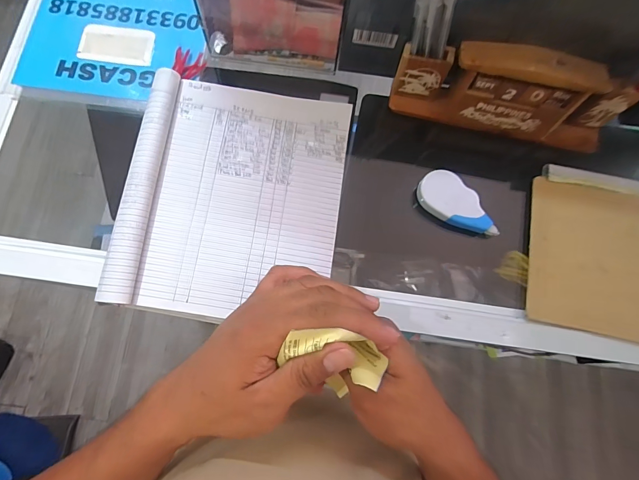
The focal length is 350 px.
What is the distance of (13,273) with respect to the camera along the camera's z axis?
0.378m

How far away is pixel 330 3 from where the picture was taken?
0.336 m

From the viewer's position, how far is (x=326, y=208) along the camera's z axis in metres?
0.374

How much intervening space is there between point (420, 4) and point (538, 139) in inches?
8.41

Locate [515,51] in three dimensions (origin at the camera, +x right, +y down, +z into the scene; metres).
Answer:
(0.184, -0.178, 0.346)

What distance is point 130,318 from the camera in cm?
127.9

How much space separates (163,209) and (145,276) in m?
0.069

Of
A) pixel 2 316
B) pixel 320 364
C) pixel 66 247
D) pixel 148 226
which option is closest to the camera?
pixel 320 364

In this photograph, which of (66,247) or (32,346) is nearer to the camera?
(66,247)

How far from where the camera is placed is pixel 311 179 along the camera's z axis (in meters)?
0.378

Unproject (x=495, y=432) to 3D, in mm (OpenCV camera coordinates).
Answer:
(634, 704, 1330)

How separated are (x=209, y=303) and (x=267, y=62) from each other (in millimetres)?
285

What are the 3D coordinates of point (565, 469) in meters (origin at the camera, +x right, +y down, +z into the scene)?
(0.867, 0.816, 1.317)

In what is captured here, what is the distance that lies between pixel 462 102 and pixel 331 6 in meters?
0.166

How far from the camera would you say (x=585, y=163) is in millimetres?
480

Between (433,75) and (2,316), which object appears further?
(2,316)

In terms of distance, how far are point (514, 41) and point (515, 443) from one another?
1.437 meters

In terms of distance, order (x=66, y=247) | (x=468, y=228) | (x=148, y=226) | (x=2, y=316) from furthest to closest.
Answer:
(x=2, y=316), (x=66, y=247), (x=468, y=228), (x=148, y=226)

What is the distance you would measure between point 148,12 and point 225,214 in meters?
0.285

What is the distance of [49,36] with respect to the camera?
15.65 inches

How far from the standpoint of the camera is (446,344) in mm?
1354

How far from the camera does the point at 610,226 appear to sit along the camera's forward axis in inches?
15.34

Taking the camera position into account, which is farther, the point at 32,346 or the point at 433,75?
the point at 32,346
